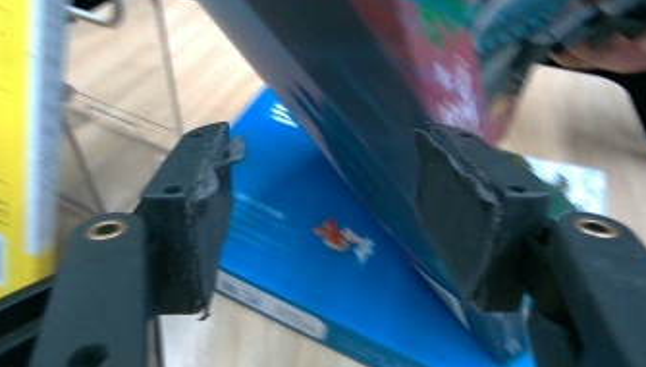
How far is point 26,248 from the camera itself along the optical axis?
0.190 m

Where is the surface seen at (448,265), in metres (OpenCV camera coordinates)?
(0.028, 0.018, 0.097)

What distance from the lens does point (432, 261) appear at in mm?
193

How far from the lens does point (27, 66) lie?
0.538 feet

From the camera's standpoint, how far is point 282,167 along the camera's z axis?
26.9cm

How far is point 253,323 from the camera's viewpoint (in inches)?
8.97

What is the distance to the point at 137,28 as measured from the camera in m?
0.254

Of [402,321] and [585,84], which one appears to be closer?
[402,321]

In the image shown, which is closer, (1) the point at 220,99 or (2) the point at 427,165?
(2) the point at 427,165

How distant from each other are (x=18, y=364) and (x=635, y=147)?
0.445m

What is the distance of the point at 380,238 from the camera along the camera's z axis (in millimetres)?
238

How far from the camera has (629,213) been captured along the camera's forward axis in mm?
314

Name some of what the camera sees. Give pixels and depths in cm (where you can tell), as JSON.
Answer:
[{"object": "blue book", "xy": [315, 254], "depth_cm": 22.7}, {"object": "clear bookend", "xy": [122, 41]}]

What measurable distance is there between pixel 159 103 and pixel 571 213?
13.75 inches

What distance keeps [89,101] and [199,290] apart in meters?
0.335

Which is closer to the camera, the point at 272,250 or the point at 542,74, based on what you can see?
the point at 272,250

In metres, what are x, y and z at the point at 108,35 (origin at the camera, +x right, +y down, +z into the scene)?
(-0.145, -0.100, 0.271)

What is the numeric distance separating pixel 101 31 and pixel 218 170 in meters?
0.242
